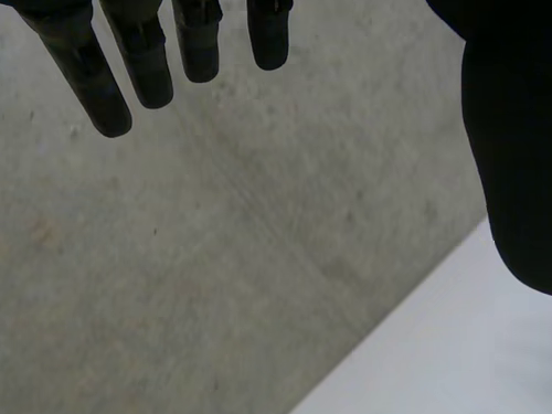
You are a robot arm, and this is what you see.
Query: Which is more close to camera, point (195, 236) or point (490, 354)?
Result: Point (490, 354) is nearer.
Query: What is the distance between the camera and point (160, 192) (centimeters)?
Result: I'd estimate 61.1 cm.
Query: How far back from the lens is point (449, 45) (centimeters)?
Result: Roughly 74.4 cm from the viewpoint.
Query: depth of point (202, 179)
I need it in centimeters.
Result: Estimated at 62.6 cm.
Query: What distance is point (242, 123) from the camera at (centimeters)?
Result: 65.0 cm, roughly.
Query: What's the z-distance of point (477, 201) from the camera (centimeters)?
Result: 71.3 cm from the camera.
